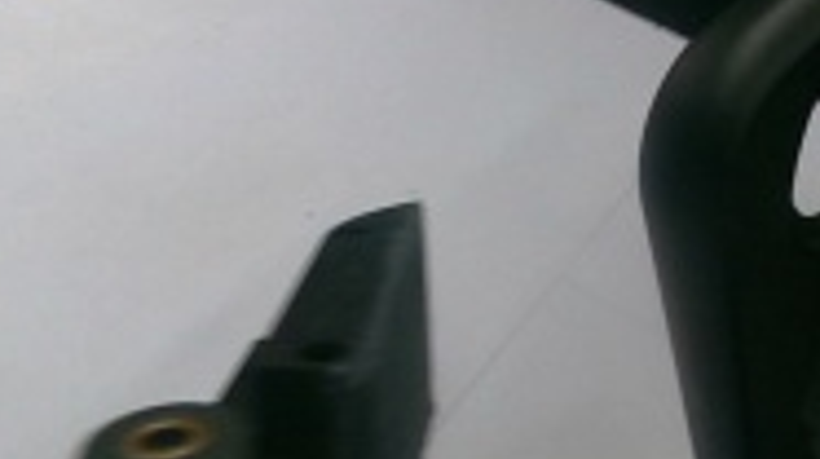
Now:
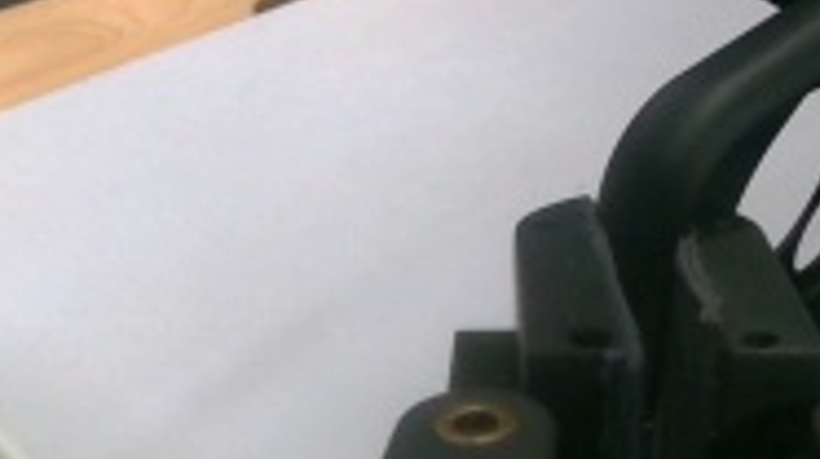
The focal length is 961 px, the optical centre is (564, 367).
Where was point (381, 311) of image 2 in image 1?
[71, 379]
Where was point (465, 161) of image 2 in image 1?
[184, 177]
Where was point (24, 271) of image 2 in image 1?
out of view
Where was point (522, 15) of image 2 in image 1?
out of view
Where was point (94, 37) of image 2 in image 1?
out of view
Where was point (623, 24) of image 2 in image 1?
[378, 2]
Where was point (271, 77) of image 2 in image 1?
out of view
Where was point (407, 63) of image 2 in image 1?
[109, 64]
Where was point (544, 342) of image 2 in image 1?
on the gripper
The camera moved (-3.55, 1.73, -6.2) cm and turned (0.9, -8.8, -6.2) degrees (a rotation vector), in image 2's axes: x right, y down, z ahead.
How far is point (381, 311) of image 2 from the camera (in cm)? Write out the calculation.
In image 1: (71, 379)
Lens distortion: small
With the camera's turn undone = (71, 379) rotated by (-0.9, 8.8, 6.2) degrees = (246, 351)
Parallax in x = 246 - 381 = -135 px
Pixels from centre = 246 - 564 = -318 px
Depth = (focal length × move right - pixels from centre × move ahead) / parallax = (961 × (-3.55) - (-318) × (-6.2)) / (-135) = (-3411.55 - 1971.6) / (-135) = -5383.15 / (-135) = 39.9 cm
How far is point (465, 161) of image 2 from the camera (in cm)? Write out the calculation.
In image 1: (184, 177)
Lens distortion: small
With the camera's turn undone = (184, 177) rotated by (-0.9, 8.8, 6.2) degrees = (367, 171)
Parallax in x = 367 - 465 = -98 px
Pixels from centre = 367 - 564 = -197 px
Depth = (focal length × move right - pixels from centre × move ahead) / parallax = (961 × (-3.55) - (-197) × (-6.2)) / (-98) = (-3411.55 - 1221.4) / (-98) = -4632.95 / (-98) = 47.3 cm
